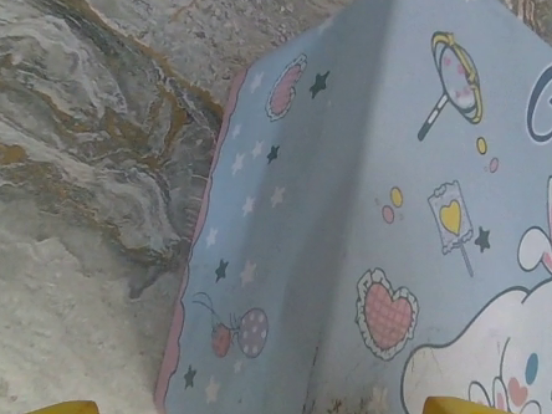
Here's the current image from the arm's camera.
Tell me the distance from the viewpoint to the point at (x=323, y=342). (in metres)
It's 0.089 m away.

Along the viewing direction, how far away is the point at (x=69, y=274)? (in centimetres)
Close to 13.3 cm.

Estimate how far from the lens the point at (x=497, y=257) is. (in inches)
Depth: 4.7 in.

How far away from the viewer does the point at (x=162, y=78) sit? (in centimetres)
That's 15.2 cm.

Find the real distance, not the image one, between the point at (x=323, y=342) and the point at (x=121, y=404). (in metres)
It comes to 0.081 m.

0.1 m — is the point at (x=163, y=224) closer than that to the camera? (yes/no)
No.

